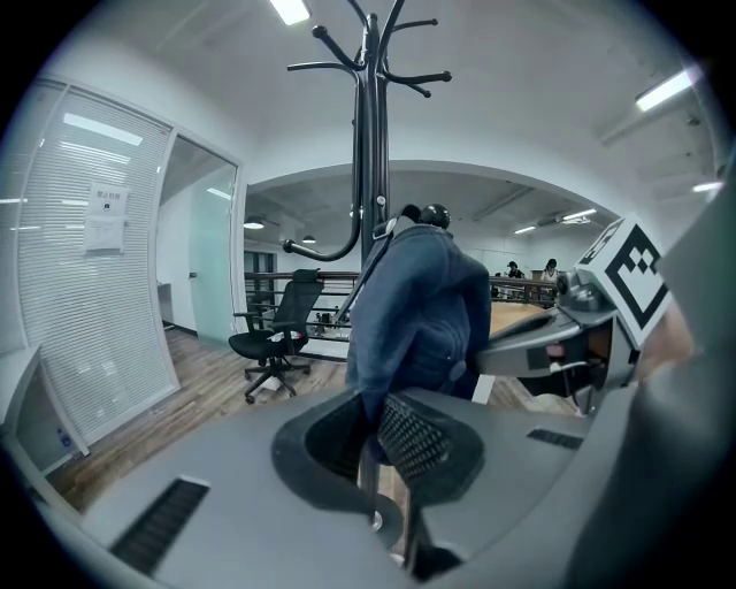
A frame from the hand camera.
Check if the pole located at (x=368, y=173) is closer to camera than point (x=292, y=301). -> yes
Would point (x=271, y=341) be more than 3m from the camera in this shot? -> no
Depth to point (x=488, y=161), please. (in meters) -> ~1.281m
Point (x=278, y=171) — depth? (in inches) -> ~66.1in
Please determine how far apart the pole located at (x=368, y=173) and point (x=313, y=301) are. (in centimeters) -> ~140.7cm
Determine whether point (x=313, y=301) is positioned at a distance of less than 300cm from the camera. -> yes
